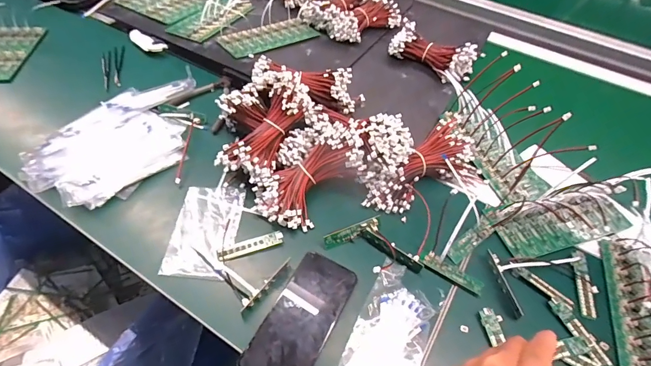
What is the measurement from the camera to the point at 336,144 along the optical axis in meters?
0.491

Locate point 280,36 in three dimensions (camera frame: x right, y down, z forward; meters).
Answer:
(-0.088, -0.288, 0.710)

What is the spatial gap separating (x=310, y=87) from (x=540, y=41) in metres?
0.691

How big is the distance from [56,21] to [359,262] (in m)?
0.755

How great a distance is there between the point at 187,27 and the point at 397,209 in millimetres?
539

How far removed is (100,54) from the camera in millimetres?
674

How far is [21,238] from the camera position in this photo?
0.698 meters

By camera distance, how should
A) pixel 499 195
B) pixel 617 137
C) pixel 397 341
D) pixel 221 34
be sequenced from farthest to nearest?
pixel 617 137 > pixel 221 34 > pixel 499 195 > pixel 397 341

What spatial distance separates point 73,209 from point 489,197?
1.882 ft

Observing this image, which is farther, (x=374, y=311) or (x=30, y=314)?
(x=30, y=314)

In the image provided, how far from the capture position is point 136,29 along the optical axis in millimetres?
706

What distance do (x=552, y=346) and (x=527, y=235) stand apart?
264 mm

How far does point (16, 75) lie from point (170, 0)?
1.055 ft

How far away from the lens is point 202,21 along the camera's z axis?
702 mm

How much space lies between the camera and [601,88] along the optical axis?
83.4 cm

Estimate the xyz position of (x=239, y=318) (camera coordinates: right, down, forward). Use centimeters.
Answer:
(-9.9, 15.6, 41.6)

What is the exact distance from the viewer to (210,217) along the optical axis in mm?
485

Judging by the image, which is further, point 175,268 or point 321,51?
point 321,51

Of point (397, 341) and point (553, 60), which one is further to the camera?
point (553, 60)

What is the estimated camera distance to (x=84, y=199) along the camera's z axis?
0.468m

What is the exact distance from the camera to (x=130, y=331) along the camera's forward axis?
1.746 feet

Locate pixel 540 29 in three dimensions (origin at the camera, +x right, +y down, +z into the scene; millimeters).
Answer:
(526, -374, 894)

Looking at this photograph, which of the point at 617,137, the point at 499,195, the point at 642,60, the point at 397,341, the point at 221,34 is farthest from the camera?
the point at 617,137
